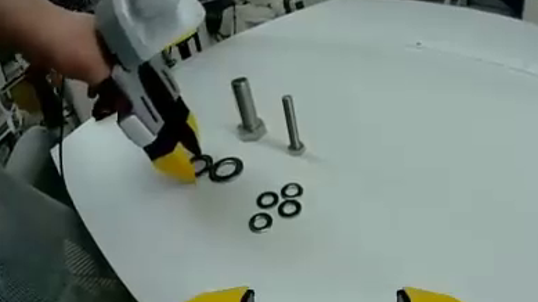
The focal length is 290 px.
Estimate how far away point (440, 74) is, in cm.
41.0
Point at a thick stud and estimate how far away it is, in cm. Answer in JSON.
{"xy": [248, 107], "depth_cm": 30.6}
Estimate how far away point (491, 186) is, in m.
0.228
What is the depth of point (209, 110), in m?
0.396
